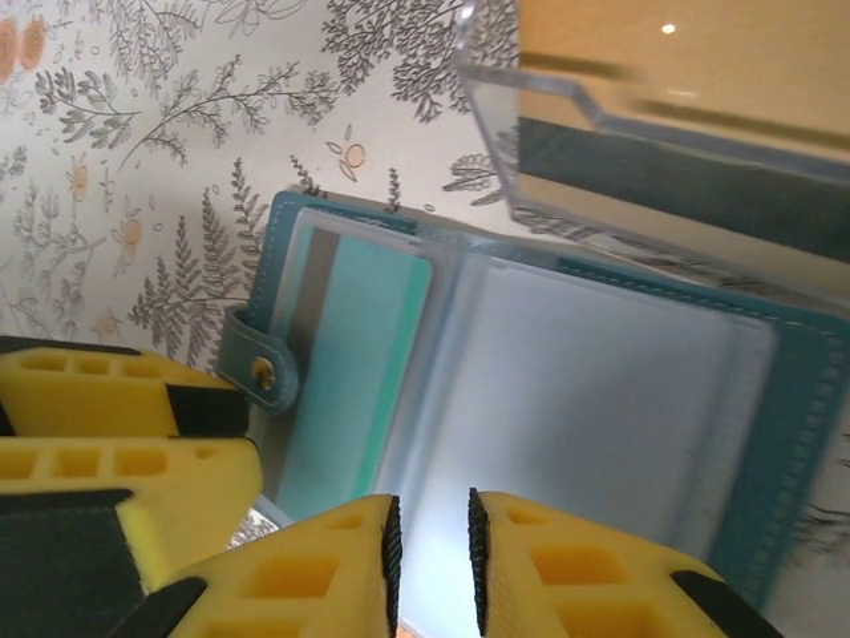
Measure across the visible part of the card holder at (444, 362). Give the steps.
True size ≈ 14.2 cm
Edge pixels: (232, 381), (795, 515)
Apparent size = √((795 - 232)² + (515 - 381)²) = 579 px
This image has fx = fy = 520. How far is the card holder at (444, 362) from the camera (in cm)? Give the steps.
Distance from the camera = focal length × true size / apparent size = 520 × 14.2 / 579 = 12.8 cm
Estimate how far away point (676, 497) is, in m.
0.10
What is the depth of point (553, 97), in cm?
9.9
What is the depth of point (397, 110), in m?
0.15
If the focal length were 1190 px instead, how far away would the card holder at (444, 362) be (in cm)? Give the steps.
Distance from the camera = focal length × true size / apparent size = 1190 × 14.2 / 579 = 29.2 cm
